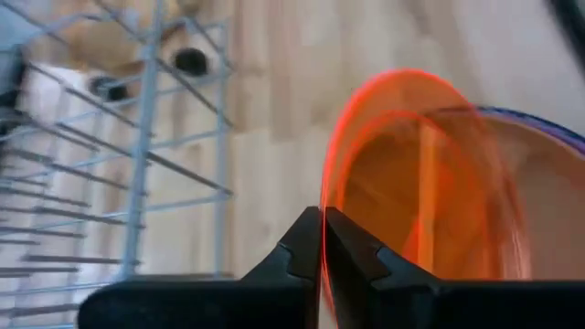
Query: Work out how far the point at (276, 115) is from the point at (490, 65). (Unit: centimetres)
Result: 20.8 cm.
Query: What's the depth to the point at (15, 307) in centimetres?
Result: 35.2 cm.
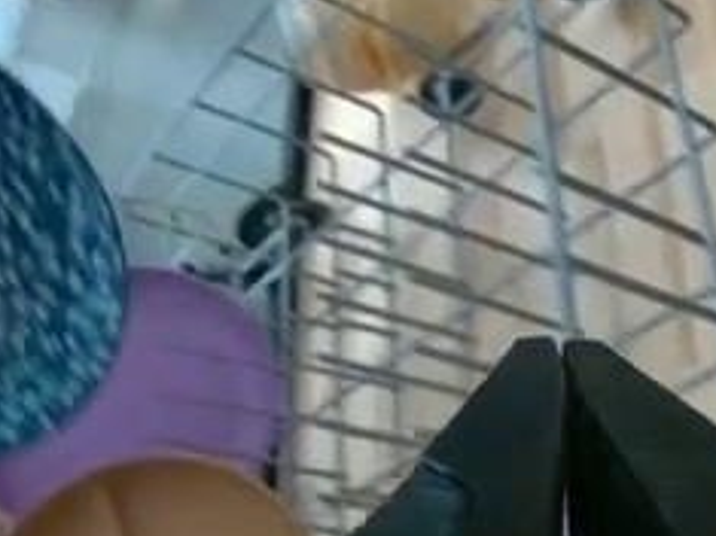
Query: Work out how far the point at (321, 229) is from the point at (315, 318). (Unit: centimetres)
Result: 7.2 cm.
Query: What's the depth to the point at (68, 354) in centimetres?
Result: 46.1 cm.
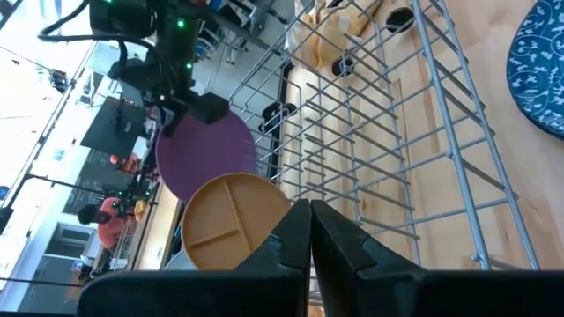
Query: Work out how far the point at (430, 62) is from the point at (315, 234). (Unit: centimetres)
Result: 19.0 cm.
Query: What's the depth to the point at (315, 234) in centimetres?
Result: 8.9 cm.
